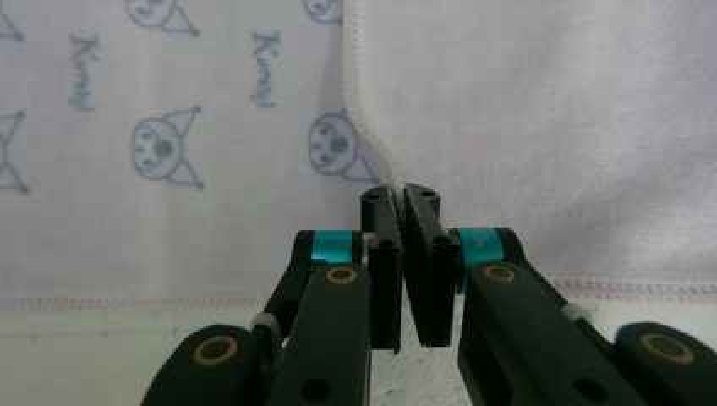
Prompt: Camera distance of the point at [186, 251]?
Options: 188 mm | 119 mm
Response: 119 mm

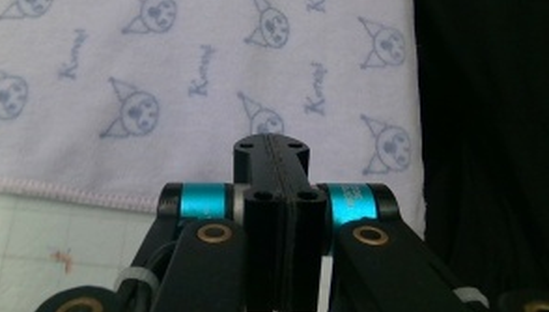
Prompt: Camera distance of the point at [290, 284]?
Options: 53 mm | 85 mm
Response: 85 mm

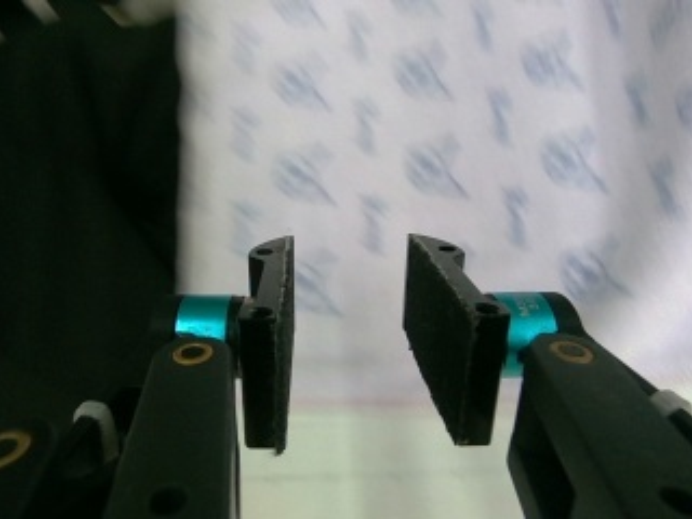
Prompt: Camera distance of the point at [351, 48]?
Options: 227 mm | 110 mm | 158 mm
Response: 227 mm

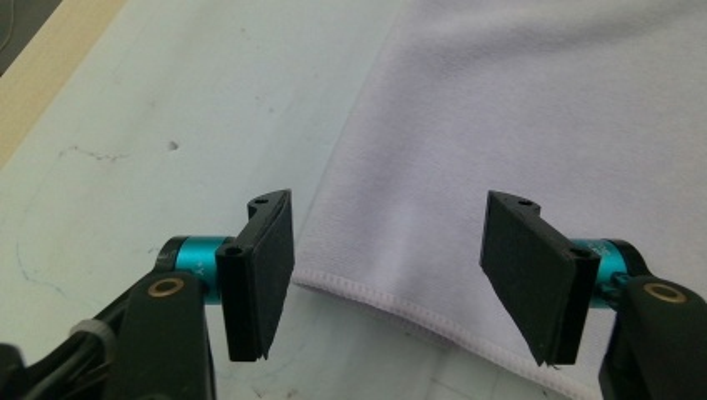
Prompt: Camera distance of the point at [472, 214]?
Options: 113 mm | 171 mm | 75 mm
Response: 171 mm

